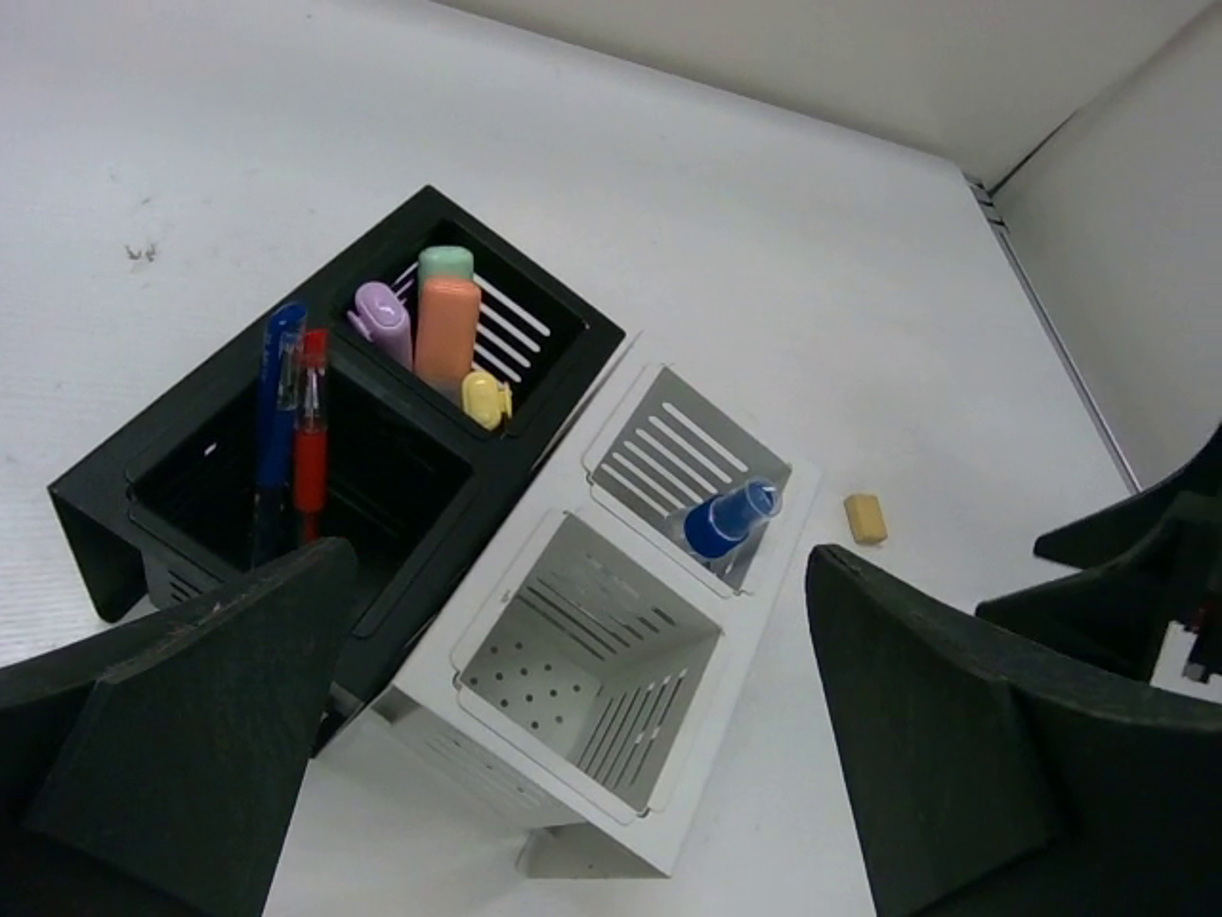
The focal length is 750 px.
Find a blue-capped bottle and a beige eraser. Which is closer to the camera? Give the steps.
Blue-capped bottle: at (730, 520), depth ≈ 28.8 cm
Beige eraser: at (863, 518), depth ≈ 51.1 cm
Depths: 28.8 < 51.1
Closer to the camera: blue-capped bottle
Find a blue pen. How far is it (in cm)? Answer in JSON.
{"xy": [283, 405], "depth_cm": 24.4}
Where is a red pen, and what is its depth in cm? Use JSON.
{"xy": [312, 428], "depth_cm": 25.3}
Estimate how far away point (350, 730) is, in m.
0.323
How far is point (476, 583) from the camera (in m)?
0.242
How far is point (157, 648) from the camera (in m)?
0.089
